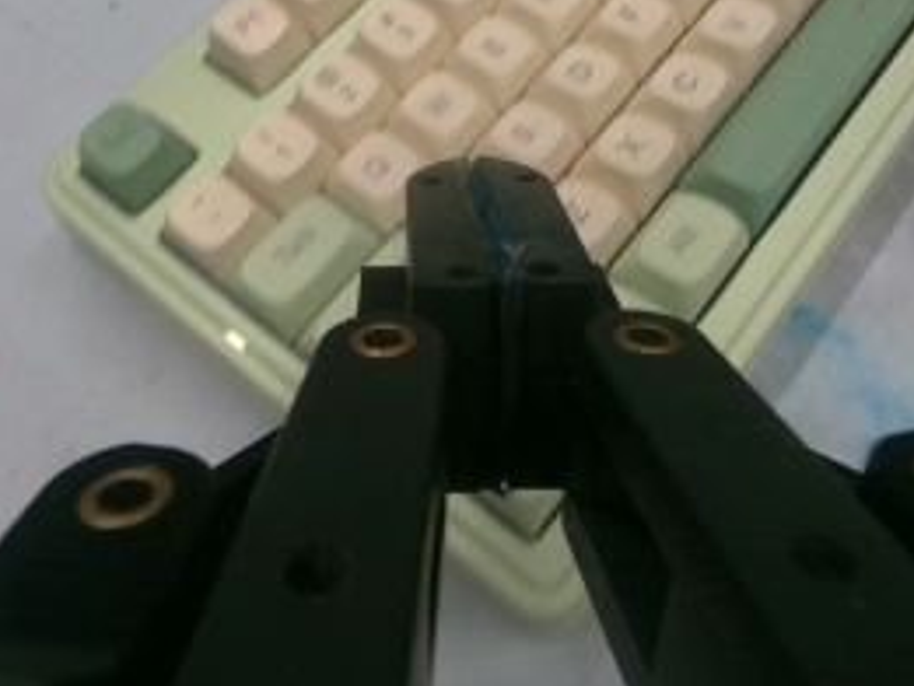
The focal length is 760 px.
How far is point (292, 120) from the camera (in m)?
0.16
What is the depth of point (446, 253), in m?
0.09
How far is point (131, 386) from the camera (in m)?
0.17
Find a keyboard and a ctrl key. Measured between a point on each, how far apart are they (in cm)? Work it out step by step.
Keyboard: at (674, 26), depth ≈ 16.2 cm
Ctrl key: at (138, 155), depth ≈ 15.5 cm
Gap across the image ≈ 11.5 cm
Depth gap = 16.2 − 15.5 = 0.7 cm
Total distance = √(gap across the image² + depth gap²) = √(11.5² + 0.7²) = 11.5 cm
